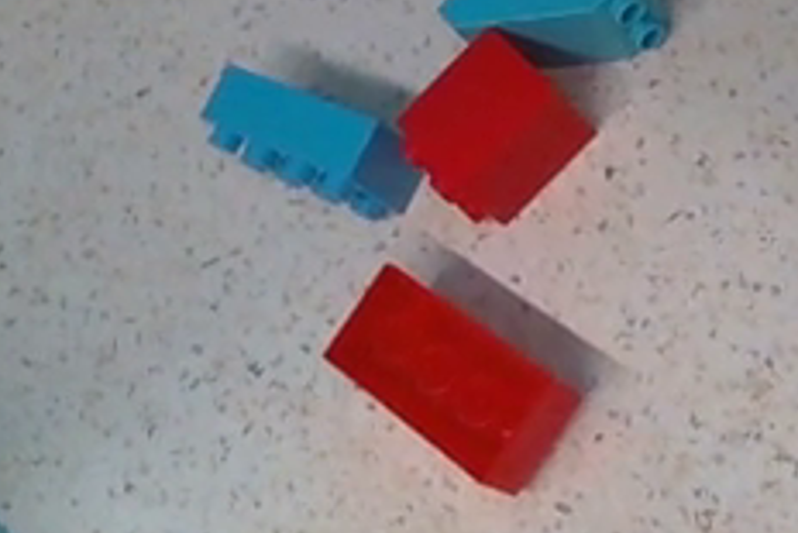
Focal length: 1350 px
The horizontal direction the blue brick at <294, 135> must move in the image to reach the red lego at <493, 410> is right.
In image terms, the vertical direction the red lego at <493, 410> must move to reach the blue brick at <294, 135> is up.
